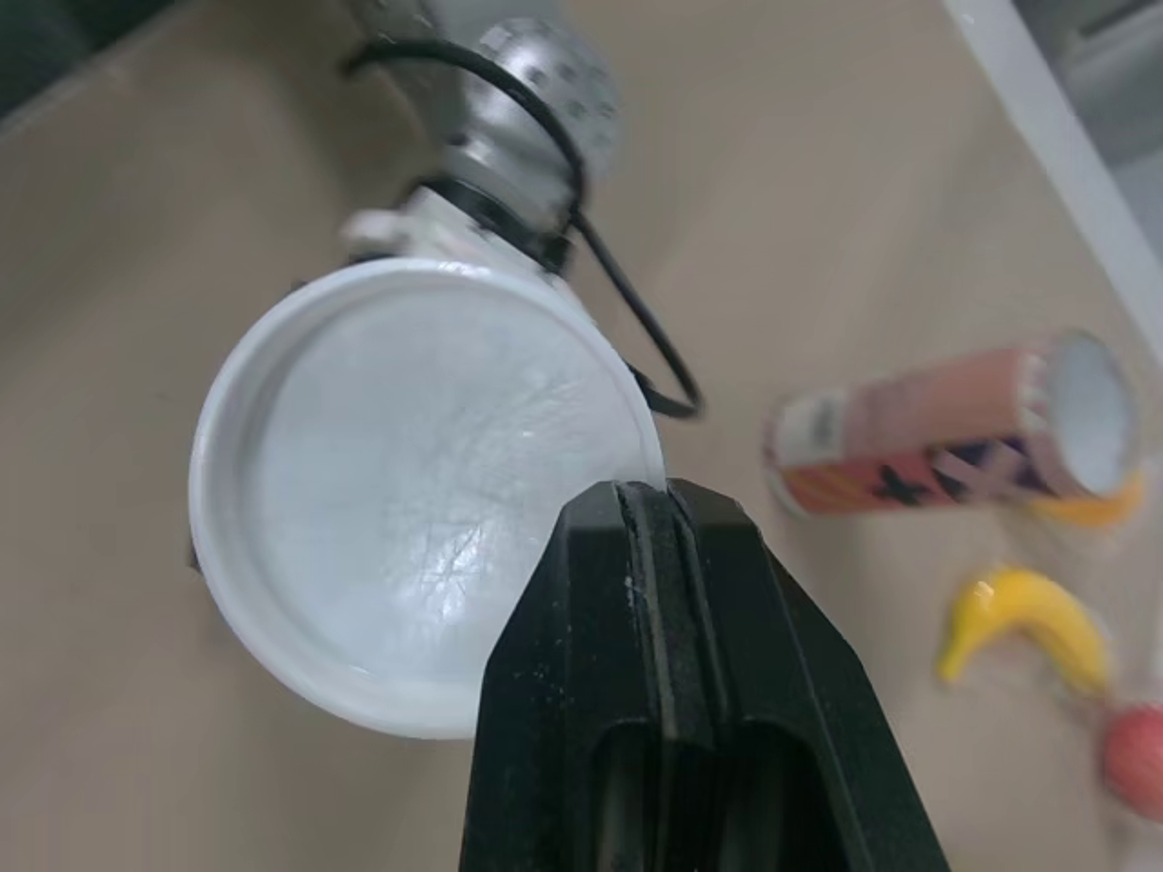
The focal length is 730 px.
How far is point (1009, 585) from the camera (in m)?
0.435
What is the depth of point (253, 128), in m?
0.256
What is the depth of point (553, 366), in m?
0.107
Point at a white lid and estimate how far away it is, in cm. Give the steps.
Location: (402, 427)
Opposite edges: (261, 659), (550, 288)
Apparent span = sqrt((550 - 261)**2 + (659 - 288)**2) = 470 px
Actual span ~ 6.4 cm
Depth = focal length * actual span / apparent span = 730 * 6.4 / 470 = 9.9 cm
